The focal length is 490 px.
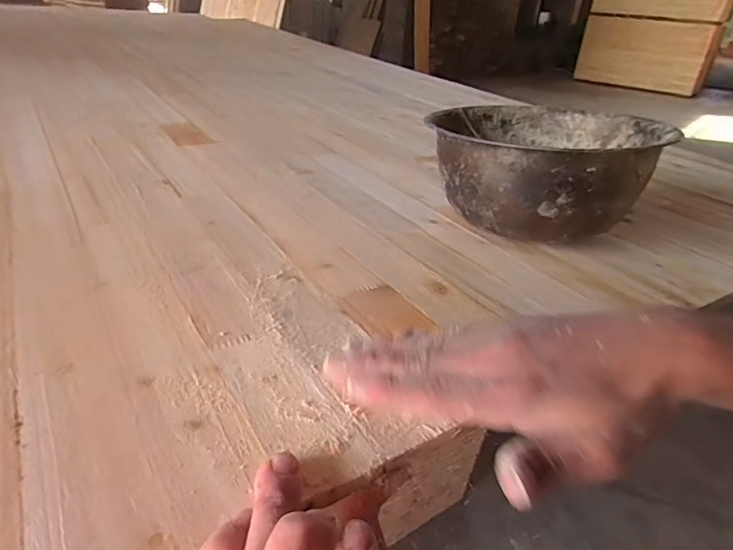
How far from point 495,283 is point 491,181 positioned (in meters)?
0.09

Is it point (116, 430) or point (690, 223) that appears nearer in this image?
point (116, 430)

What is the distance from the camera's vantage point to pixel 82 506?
210 millimetres

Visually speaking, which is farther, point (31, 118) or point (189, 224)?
point (31, 118)

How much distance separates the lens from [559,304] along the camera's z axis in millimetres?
403

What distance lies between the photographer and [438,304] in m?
0.38

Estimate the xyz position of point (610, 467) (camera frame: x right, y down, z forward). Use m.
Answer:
(0.114, 0.090, 0.232)

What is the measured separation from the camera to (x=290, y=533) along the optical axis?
17.9 cm

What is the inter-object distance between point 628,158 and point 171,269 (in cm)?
38.4

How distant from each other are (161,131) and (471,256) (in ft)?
1.71

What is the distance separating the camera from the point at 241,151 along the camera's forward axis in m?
0.68

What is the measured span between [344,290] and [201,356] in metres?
0.13

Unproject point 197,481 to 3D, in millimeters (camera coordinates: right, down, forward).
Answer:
(-79, 96, 227)

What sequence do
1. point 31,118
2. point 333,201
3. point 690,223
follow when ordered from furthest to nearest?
1. point 31,118
2. point 690,223
3. point 333,201

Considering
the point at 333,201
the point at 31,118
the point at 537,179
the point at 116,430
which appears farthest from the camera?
the point at 31,118

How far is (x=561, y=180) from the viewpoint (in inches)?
16.48

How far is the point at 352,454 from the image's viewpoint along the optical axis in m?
0.25

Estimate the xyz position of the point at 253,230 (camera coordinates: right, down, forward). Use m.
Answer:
(-0.108, -0.043, 0.466)

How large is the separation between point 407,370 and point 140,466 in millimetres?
145

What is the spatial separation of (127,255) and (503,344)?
30.2cm

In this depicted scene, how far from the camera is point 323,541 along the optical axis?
18.5 centimetres

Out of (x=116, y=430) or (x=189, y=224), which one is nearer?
(x=116, y=430)

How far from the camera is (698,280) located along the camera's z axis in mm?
475
